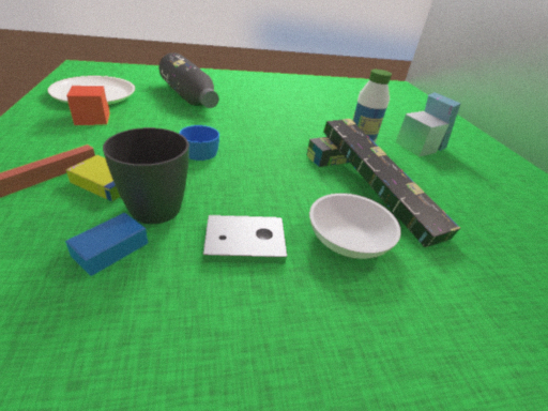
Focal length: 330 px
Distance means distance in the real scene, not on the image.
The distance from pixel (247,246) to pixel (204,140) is 22.9 cm.
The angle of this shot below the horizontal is 37 deg.
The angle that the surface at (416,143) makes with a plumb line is 1 deg.
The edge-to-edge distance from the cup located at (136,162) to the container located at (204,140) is 7.6 cm.
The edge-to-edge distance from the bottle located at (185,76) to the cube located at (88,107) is 11.8 cm.
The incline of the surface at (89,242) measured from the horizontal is 0 deg.
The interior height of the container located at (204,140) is 2.6 cm.
